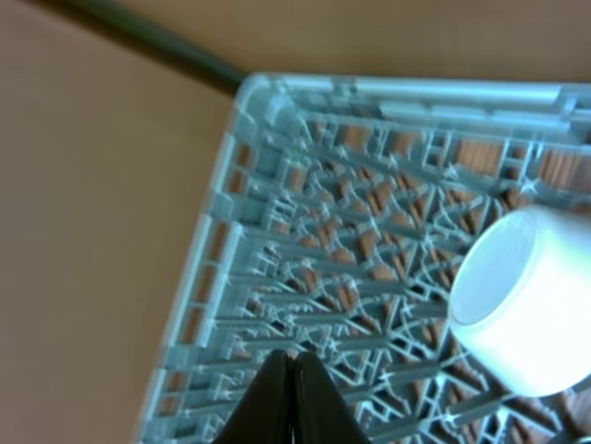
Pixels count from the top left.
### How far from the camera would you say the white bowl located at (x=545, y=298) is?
22.0 cm

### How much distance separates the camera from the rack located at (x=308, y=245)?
48.9 cm

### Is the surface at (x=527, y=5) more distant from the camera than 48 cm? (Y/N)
N

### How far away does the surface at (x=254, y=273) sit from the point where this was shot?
53.4 cm

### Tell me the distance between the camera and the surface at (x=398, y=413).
38.3 cm

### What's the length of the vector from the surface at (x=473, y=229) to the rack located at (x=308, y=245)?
18.4 cm

